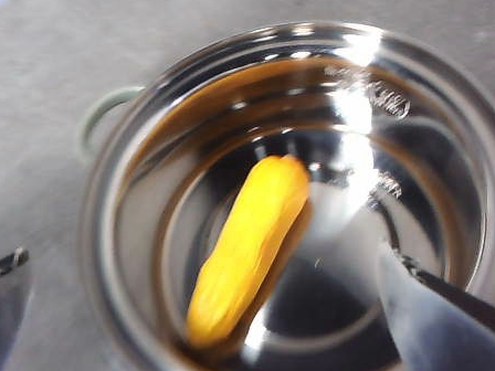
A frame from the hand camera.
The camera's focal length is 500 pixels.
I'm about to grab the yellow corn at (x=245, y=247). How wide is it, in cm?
I'd say 3.7cm.
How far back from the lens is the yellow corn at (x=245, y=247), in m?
0.306m from the camera.
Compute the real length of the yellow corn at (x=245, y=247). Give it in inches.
Maybe 5.3in.
